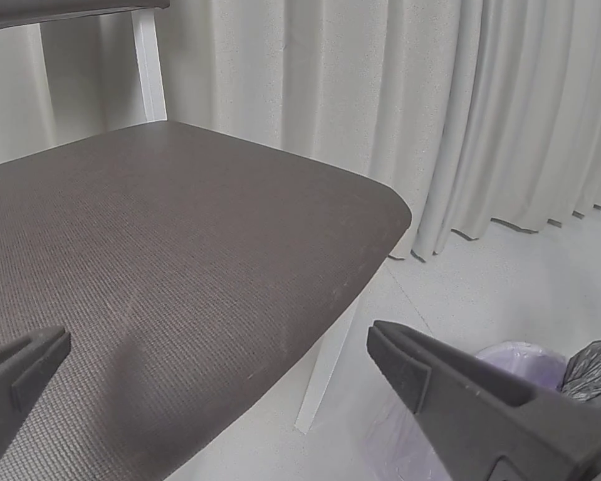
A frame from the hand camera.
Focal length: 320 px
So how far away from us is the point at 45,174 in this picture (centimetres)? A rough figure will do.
I'd say 25 centimetres.
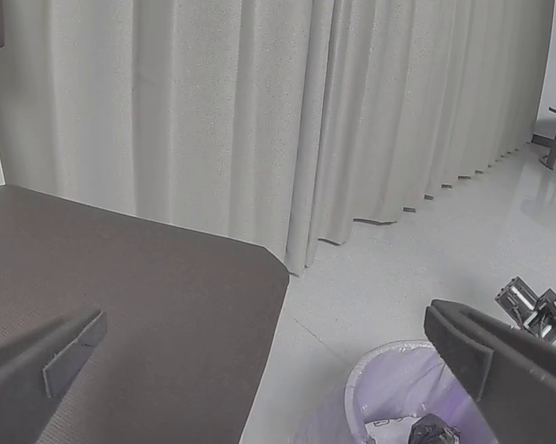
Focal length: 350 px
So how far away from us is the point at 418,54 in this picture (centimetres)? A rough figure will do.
I'd say 97 centimetres.
